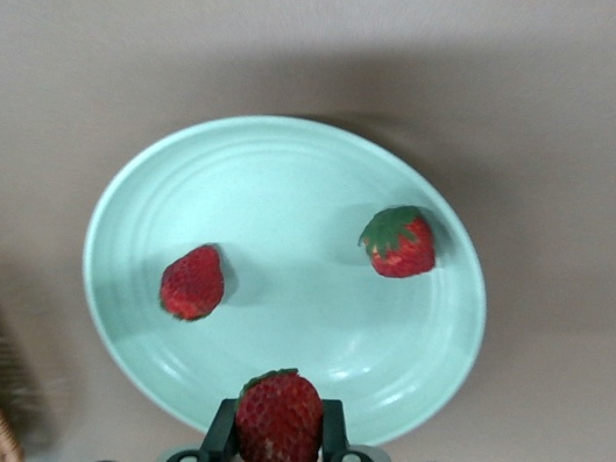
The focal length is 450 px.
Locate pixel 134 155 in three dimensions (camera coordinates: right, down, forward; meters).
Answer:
(-0.084, -0.037, 0.221)

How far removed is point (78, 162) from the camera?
0.743ft

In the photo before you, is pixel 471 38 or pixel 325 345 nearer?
pixel 471 38

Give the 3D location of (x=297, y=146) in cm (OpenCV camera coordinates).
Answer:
(-0.5, -3.7, 20.0)

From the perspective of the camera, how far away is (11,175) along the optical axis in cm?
23.5

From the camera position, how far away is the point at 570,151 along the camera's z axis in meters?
0.194

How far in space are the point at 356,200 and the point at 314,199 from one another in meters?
0.020

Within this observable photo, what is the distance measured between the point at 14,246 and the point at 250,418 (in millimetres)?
194

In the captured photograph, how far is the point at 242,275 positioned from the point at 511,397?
17.0 cm

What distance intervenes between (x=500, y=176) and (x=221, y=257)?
139 millimetres

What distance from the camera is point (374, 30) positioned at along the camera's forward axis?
0.606ft

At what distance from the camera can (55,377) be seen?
11.66 inches

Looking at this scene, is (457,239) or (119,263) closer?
(457,239)

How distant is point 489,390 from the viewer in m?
0.254

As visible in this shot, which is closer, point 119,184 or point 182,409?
point 119,184

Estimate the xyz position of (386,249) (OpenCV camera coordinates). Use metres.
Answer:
(0.033, 0.008, 0.192)

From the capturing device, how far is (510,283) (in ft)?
0.735

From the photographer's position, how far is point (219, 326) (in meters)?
0.251

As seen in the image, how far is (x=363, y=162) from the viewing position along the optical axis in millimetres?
197

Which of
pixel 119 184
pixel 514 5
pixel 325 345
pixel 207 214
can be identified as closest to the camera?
pixel 514 5

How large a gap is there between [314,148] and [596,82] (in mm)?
116

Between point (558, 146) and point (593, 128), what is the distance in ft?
0.047

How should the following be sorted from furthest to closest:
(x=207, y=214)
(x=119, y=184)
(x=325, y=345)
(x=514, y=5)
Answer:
(x=325, y=345), (x=207, y=214), (x=119, y=184), (x=514, y=5)
